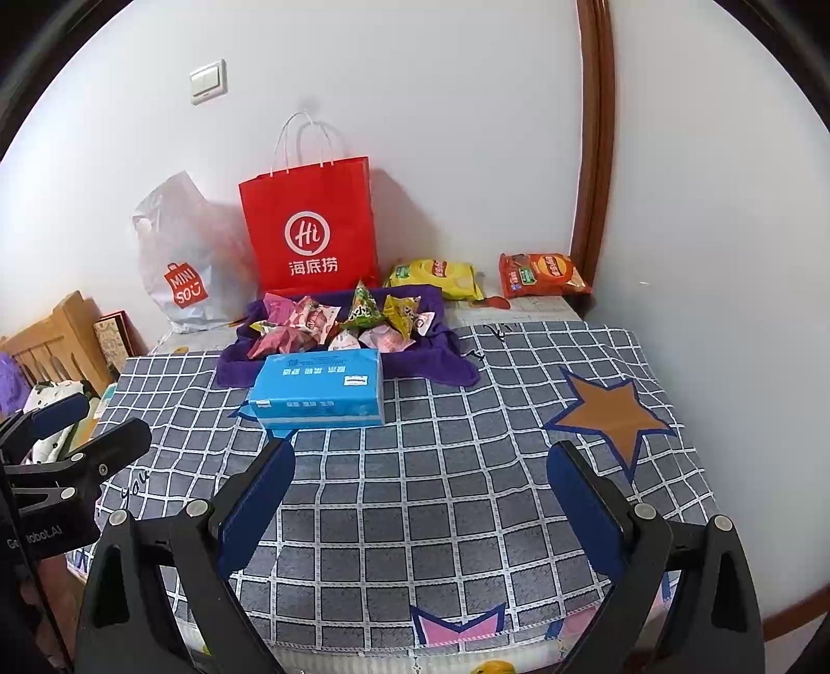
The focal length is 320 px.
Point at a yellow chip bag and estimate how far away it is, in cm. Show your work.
Position in the image: (454, 277)
Endpoints: (391, 273), (475, 283)
Size in the image = √((475 - 391)² + (283 - 273)²) = 85 px
Real size ≈ 16.5 cm
Distance from the camera = focal length × real size / size in the image = 320 × 16.5 / 85 = 62.1 cm
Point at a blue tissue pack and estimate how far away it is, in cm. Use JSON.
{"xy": [315, 389], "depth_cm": 34.2}
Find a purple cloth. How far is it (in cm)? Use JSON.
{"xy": [433, 356], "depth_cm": 42.1}
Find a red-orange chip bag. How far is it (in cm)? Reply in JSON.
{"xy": [534, 272], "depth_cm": 62.8}
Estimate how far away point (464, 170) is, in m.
0.572
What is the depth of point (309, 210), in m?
0.490
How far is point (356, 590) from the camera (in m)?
0.217
